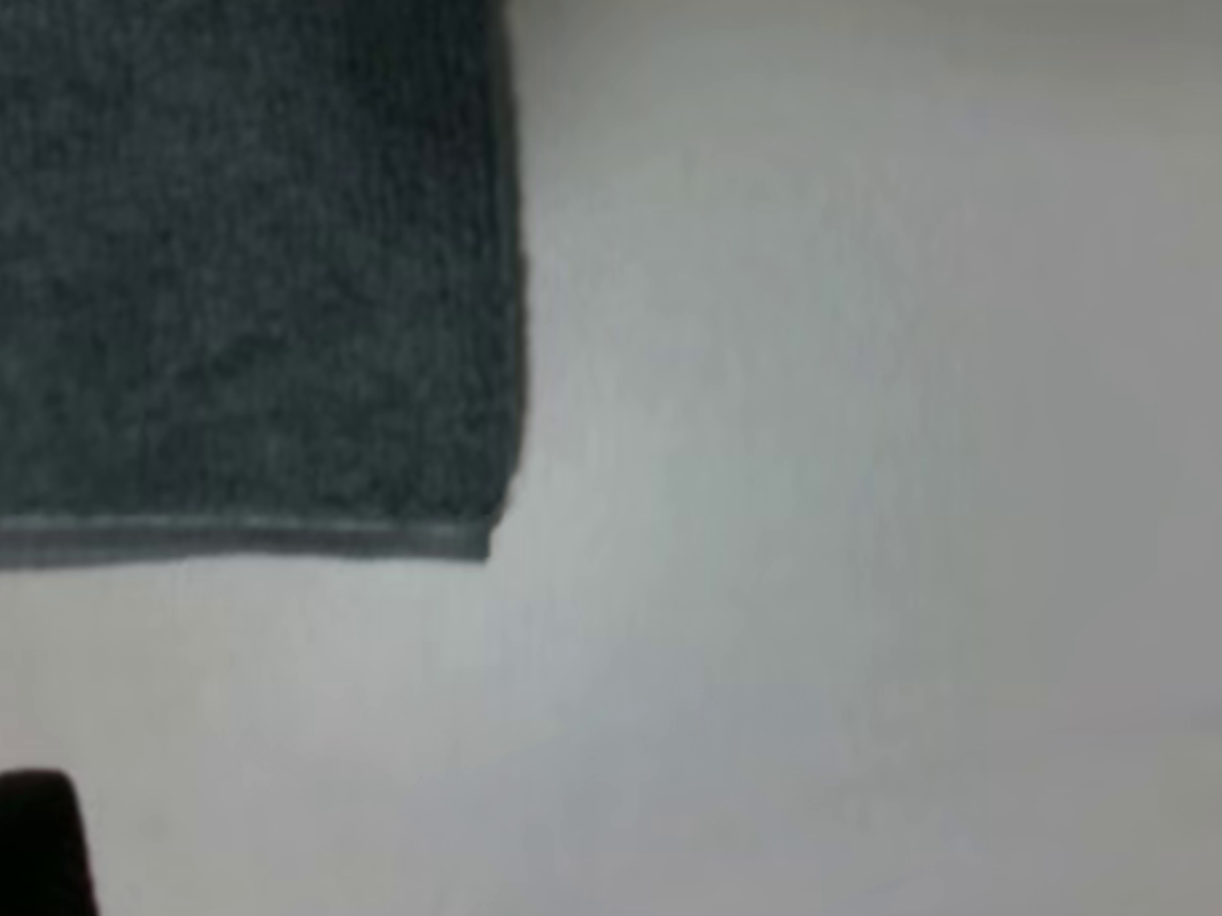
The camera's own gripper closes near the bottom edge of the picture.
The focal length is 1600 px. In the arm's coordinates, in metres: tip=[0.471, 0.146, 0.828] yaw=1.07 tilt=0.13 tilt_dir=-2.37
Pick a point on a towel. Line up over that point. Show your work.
Towel: pixel (162, 183)
Going straight down, the gripper lands at: (769, 471)
Error right in the image ≈ -0.070 m
Error up in the image ≈ 0.039 m
Image right, in the arm's axes = (cos(yaw), sin(yaw)) = (cos(1.07), sin(1.07)) = (0.480, 0.877)
Image up, in the arm's axes = (-sin(yaw), cos(yaw)) = (-0.877, 0.480)
Move = error right * image right + error up * image up = -0.070 * (0.480, 0.877) + 0.039 * (-0.877, 0.480) = (-0.068, -0.043) m
Target = tip + move = (0.471, 0.146) + (-0.068, -0.043) = (0.403, 0.103) m
Distance to move = sqrt((-0.068)^2 + (-0.043)^2) = 0.080 m
Lined up before moving (within 0.02 m)? 0.080 >= 0.02, so no
